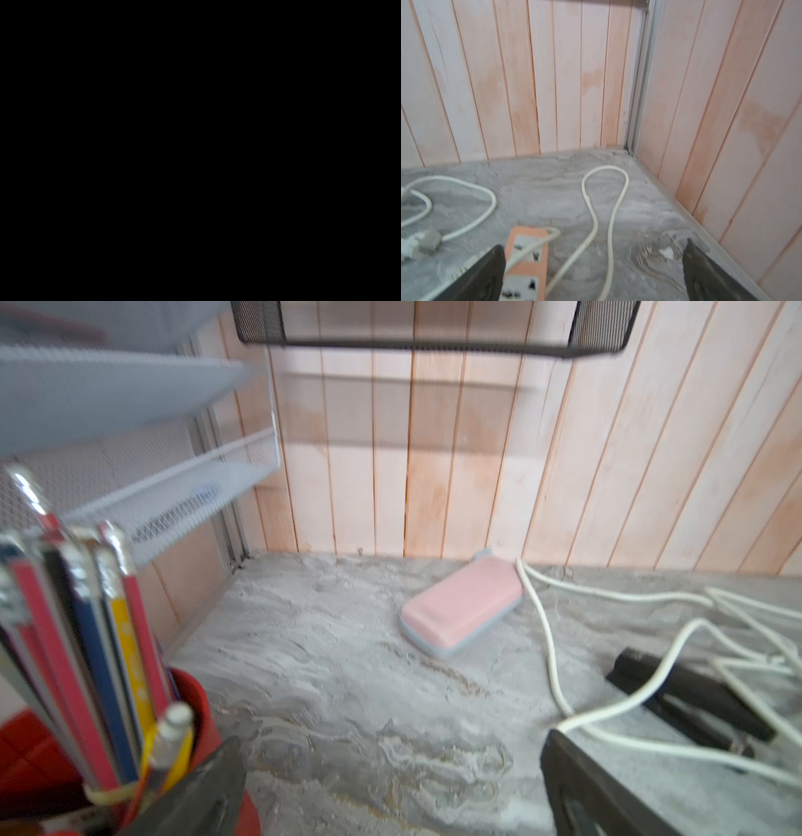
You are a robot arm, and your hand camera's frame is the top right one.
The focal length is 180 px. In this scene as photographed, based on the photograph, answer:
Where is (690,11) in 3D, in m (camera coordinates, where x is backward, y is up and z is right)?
(-0.369, 0.257, 0.177)

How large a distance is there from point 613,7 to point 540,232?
18.25 inches

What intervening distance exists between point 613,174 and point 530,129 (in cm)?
24.5

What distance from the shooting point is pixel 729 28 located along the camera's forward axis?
0.302 meters

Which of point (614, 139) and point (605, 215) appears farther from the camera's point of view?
point (614, 139)

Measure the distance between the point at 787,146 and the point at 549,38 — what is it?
0.461 meters

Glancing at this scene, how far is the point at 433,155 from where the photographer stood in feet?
1.400

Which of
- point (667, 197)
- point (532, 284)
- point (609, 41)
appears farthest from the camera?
point (609, 41)

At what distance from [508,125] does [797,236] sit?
556 mm

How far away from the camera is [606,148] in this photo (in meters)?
0.558

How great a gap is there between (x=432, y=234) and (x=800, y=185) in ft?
1.641

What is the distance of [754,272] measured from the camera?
277 millimetres

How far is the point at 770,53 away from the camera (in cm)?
25.6

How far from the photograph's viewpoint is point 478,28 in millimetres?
368

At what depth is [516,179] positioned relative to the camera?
397 millimetres

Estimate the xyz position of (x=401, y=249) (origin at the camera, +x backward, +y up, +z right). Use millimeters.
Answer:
(-236, -126, -271)

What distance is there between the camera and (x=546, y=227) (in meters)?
0.294

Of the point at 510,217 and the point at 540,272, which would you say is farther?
the point at 510,217

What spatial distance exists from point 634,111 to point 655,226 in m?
0.309

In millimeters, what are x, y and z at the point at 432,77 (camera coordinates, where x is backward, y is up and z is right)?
(-373, 144, -358)

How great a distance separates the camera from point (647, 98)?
499 millimetres

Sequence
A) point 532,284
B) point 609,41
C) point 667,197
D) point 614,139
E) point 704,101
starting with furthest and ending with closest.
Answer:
point 614,139
point 609,41
point 667,197
point 704,101
point 532,284

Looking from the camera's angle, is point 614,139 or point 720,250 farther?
point 614,139
